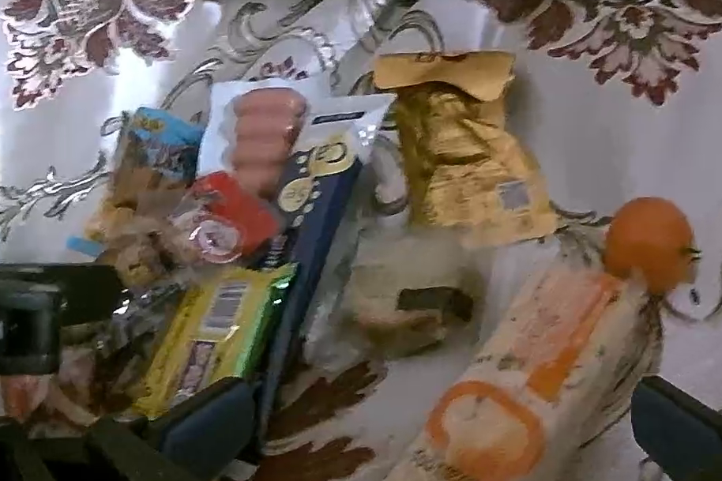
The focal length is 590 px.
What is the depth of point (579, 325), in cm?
17.5
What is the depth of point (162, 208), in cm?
26.9
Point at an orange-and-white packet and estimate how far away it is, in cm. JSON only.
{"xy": [494, 442], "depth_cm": 14.8}
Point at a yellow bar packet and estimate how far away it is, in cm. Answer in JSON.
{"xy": [472, 178], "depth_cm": 25.1}
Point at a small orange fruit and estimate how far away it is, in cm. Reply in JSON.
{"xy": [648, 235], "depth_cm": 20.3}
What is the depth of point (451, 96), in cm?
25.8
